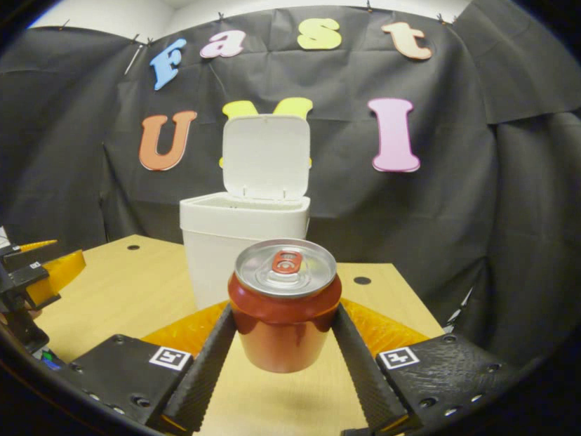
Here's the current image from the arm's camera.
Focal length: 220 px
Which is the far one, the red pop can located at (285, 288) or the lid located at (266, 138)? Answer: The lid
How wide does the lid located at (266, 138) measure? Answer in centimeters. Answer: 19.0cm
